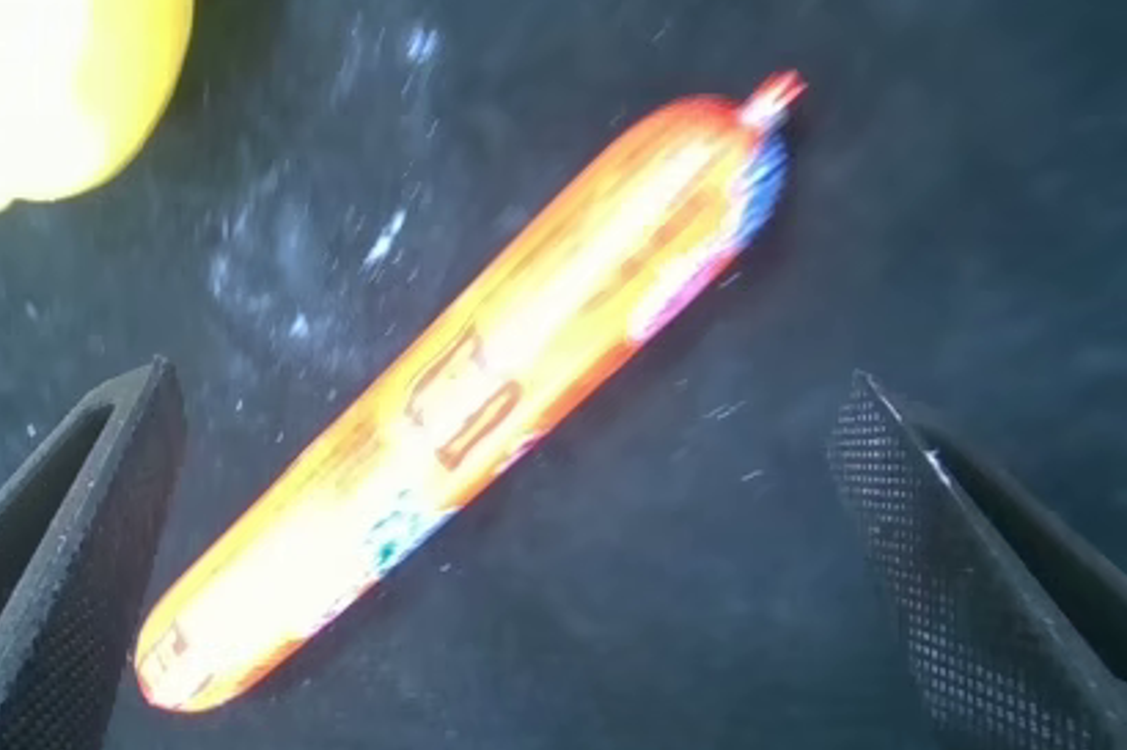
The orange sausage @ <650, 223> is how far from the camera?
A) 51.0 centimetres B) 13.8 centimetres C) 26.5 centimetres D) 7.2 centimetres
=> B
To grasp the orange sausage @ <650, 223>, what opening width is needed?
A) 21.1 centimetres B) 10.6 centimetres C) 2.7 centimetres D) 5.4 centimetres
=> C
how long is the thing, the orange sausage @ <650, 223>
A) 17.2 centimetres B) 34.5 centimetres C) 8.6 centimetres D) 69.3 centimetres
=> A
